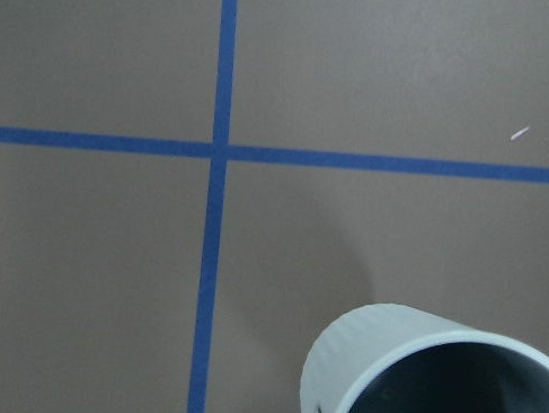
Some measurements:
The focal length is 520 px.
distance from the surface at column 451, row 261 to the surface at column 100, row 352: 206 millimeters
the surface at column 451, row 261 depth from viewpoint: 307 millimeters
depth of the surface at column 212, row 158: 307 millimeters
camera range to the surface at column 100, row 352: 294 millimeters
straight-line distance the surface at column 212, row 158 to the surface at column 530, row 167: 192 millimeters
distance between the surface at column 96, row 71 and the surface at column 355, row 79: 154 millimeters
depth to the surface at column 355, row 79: 312 millimeters
